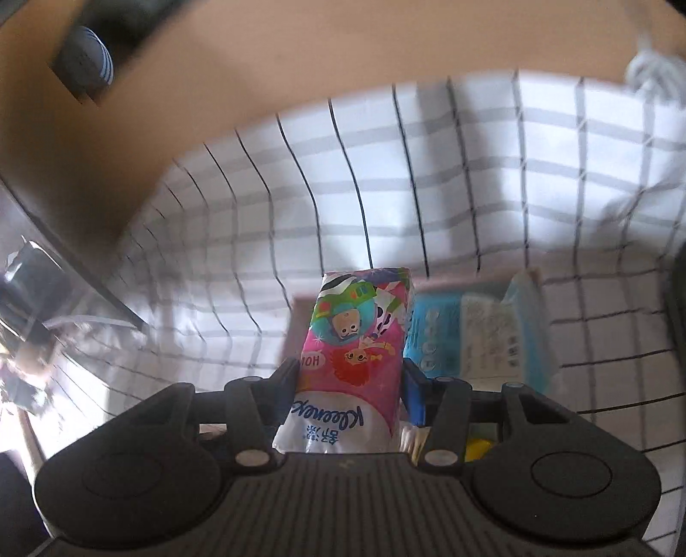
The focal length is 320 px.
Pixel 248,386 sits 9.0 centimeters from the camera.
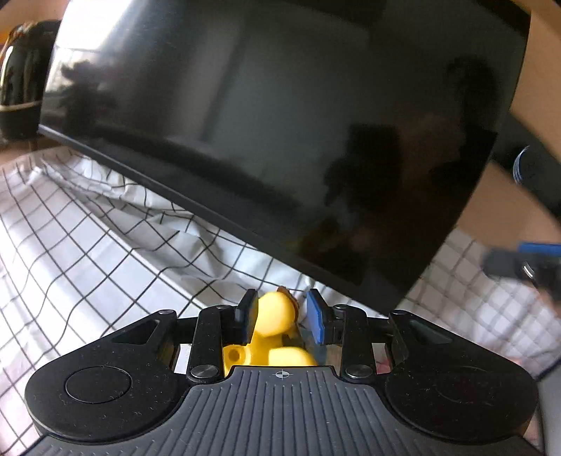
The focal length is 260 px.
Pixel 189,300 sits 25.3 centimeters from the camera.
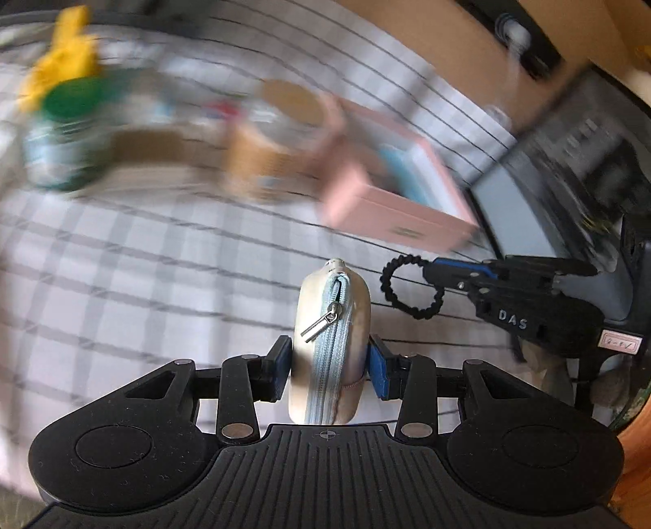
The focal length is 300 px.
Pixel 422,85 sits 44.5 centimeters from the camera.
